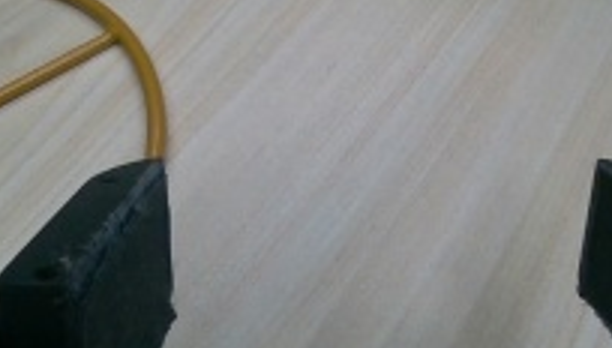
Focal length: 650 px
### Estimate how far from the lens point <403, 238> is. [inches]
6.1 inches

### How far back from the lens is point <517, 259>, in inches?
5.9 inches

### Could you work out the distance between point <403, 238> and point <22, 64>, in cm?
12.2 centimeters

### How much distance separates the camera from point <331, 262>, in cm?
15.3 centimeters

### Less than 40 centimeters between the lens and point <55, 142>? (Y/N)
Y

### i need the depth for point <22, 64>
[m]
0.192 meters

